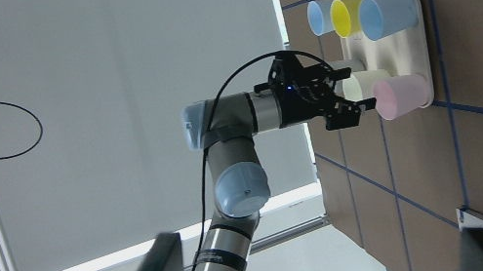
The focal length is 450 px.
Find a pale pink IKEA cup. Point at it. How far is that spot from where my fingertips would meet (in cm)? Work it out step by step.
Where the fingertips would meet: at (318, 240), depth ≈ 16.0 cm
Pale pink IKEA cup: at (401, 94), depth ≈ 78.4 cm
Forward = object depth - fingertip depth = 78.4 - 16.0 = 62.4 cm
Right of the fingertips ≈ 18.9 cm
Down from the fingertips ≈ -2.8 cm
Straight-line distance = √(forward² + right² + down²) = √(62.4² + 18.9² + (-2.8)²) = 65.3 cm
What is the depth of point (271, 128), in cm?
74.3
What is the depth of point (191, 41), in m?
2.244
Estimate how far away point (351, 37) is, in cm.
104.1
